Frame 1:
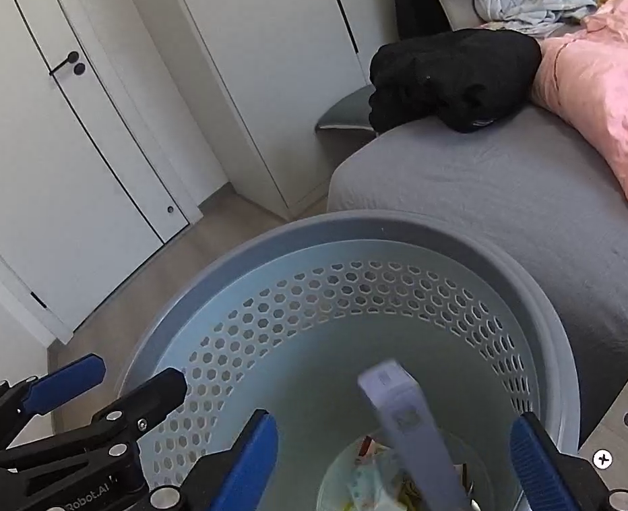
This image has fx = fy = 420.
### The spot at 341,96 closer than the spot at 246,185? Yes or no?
yes

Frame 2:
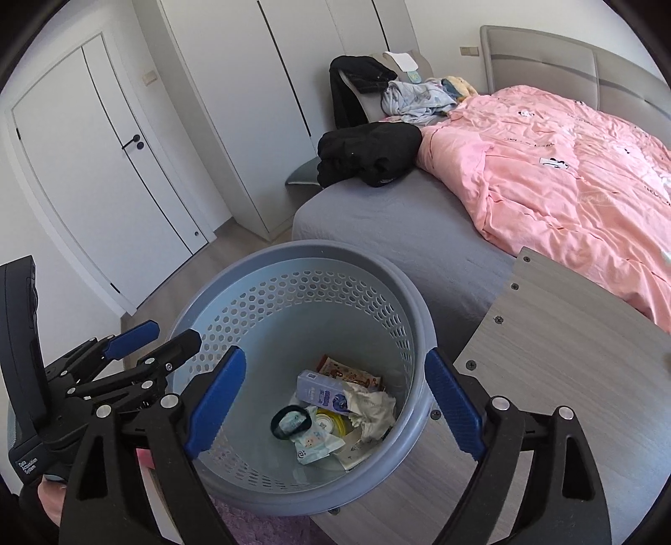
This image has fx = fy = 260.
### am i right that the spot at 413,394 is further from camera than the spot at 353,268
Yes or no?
no

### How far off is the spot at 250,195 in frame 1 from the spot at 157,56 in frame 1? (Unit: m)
approx. 0.77m

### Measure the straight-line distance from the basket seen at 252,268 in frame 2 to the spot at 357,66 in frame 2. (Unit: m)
approx. 1.43m

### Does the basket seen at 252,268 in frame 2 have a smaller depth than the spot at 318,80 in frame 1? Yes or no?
yes

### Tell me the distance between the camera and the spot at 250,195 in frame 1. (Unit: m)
approx. 1.82m

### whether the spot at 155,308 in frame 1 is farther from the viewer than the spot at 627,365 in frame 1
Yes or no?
yes

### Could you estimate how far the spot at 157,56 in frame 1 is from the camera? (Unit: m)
approx. 1.55m

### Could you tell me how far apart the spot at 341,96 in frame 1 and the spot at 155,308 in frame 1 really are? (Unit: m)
approx. 1.07m

